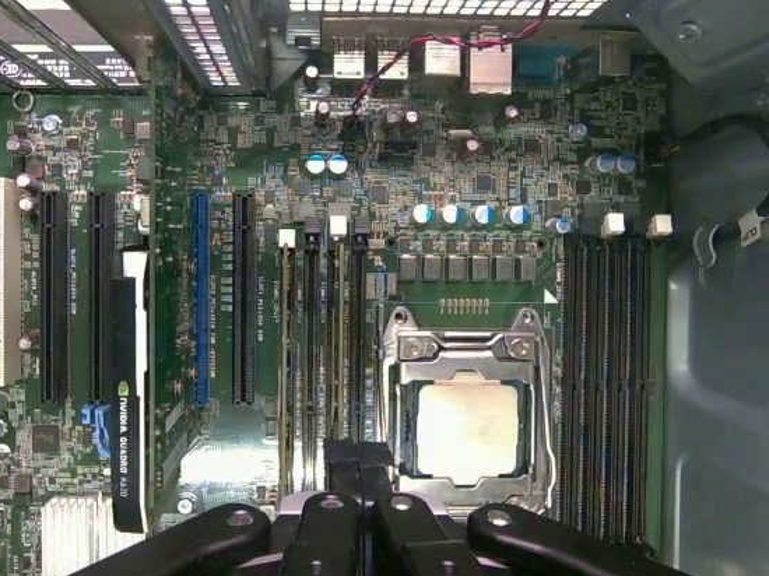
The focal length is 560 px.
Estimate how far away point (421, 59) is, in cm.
21.7
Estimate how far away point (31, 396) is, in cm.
24.0
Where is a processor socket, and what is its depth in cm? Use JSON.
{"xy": [469, 431], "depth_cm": 23.6}
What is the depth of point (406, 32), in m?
0.216
